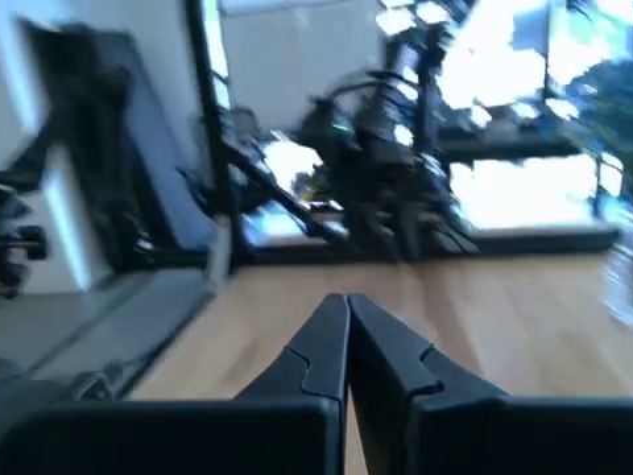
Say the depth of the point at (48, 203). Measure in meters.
About 2.82 m
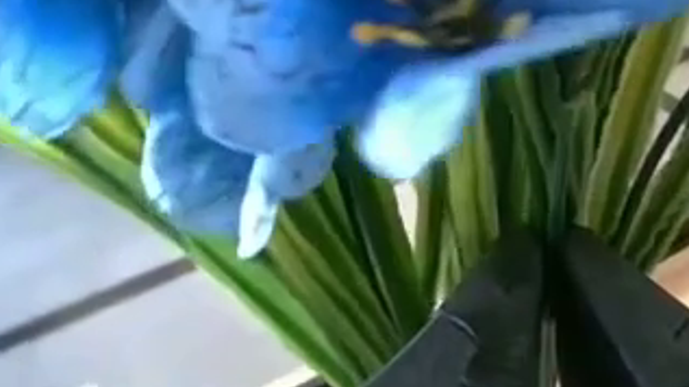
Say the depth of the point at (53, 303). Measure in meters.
About 1.96 m
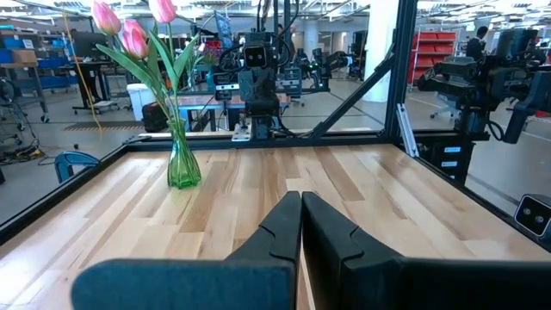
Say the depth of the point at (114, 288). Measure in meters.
About 0.03 m
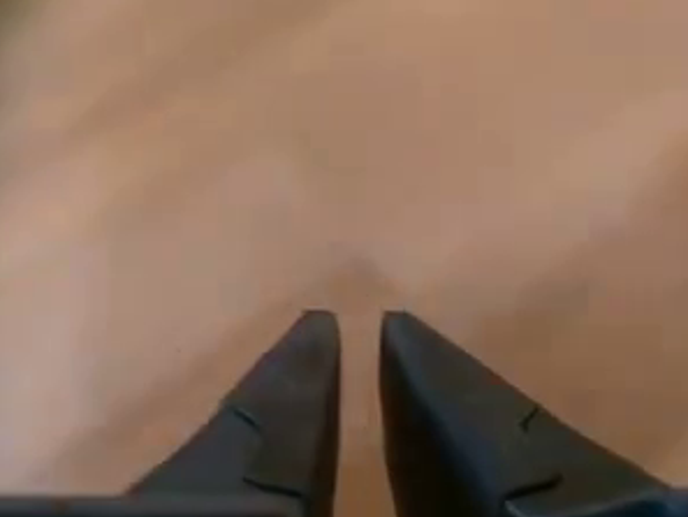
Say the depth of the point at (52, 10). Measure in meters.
About 0.16 m
